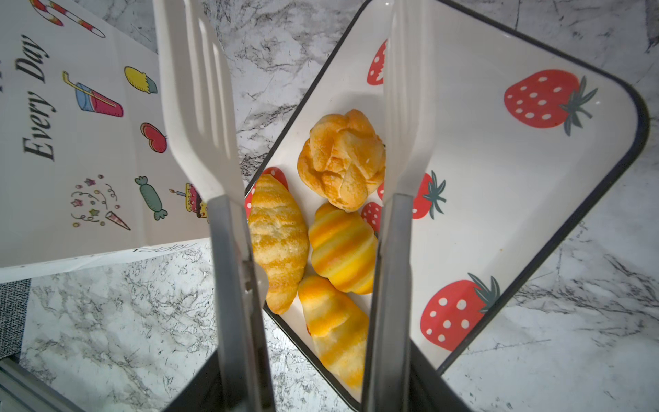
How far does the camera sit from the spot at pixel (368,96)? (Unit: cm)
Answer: 25.3 cm.
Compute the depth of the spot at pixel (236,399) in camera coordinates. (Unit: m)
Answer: 0.062 m.
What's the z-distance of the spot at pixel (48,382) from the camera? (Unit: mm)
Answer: 406 mm.
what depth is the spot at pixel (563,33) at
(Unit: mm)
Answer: 206 mm.
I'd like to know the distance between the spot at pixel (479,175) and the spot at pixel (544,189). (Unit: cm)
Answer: 5.1 cm.
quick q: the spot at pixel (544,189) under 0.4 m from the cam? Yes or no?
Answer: Yes.
